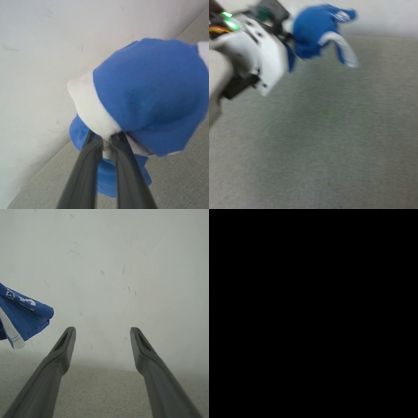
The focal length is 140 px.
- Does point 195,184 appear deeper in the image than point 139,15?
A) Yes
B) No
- B) No
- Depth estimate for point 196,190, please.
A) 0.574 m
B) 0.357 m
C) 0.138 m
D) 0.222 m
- D) 0.222 m
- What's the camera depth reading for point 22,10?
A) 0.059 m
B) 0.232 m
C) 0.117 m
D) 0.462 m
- B) 0.232 m
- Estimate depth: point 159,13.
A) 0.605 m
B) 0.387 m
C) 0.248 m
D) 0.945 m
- B) 0.387 m
